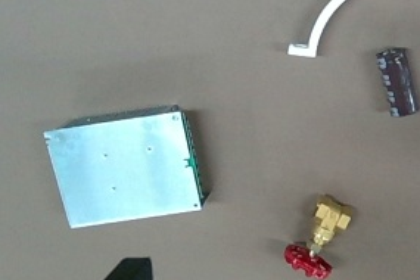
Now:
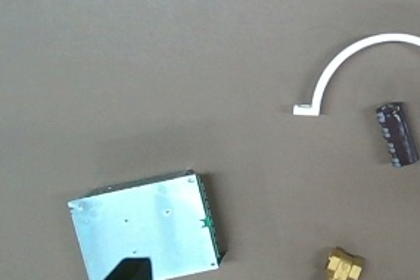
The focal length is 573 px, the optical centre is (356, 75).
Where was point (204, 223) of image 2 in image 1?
[187, 162]
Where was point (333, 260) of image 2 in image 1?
[322, 207]
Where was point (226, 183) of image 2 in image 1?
[212, 121]
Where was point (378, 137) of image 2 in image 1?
[377, 84]
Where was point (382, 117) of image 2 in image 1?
[383, 63]
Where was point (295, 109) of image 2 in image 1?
[290, 49]
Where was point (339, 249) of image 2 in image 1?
[328, 197]
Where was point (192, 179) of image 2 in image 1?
[176, 116]
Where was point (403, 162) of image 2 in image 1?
[401, 112]
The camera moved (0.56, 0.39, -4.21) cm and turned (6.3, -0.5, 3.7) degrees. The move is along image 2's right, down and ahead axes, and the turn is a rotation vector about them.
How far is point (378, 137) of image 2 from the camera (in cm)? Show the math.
Same point in image 1: (377, 84)
Lens distortion: small
Without the rotation = (377, 84) rotated by (-6.3, 0.5, -3.7) degrees = (385, 146)
Disparity in y = 146 − 137 = 9 px, too small to triangulate
Estimated depth ≈ 59.9 cm
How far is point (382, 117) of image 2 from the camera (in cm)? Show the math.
Same point in image 1: (383, 63)
Lens distortion: small
Without the rotation = (383, 63) rotated by (-6.3, 0.5, -3.7) degrees = (389, 124)
Disparity in x = 389 − 382 = 7 px, too small to triangulate
Estimated depth ≈ 57.5 cm
